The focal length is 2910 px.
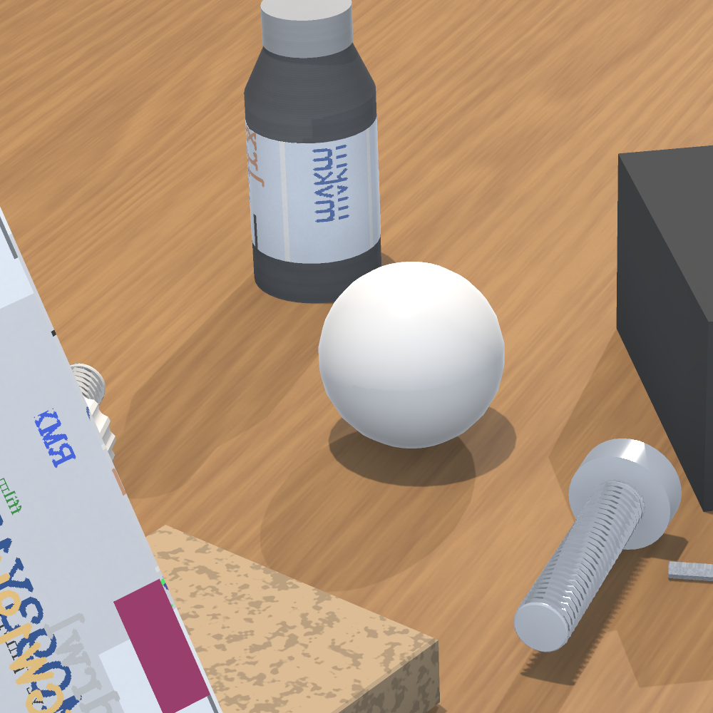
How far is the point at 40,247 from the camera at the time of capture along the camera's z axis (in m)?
1.028

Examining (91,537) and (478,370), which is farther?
(478,370)

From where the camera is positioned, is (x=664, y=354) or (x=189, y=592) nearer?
(x=189, y=592)

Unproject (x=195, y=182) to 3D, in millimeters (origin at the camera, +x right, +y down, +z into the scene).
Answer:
(-59, -64, 1071)

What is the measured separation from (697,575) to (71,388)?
386mm

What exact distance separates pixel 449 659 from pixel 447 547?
0.189 feet

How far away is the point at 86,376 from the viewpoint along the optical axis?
88.7 cm

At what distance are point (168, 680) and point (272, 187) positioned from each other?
506 millimetres

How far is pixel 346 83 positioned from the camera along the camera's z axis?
37.53 inches

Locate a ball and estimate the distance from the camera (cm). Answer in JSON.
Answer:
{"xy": [411, 354], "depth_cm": 85.8}

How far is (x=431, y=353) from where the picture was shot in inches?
33.81

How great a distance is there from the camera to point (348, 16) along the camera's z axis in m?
0.951

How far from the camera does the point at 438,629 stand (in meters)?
0.804

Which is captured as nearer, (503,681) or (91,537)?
(91,537)

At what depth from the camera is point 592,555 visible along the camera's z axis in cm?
79.7

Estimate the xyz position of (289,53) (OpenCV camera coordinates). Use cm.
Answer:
(-2.2, -9.9, 94.8)

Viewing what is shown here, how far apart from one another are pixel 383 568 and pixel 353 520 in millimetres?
28

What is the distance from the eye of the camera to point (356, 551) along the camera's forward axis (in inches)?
33.14
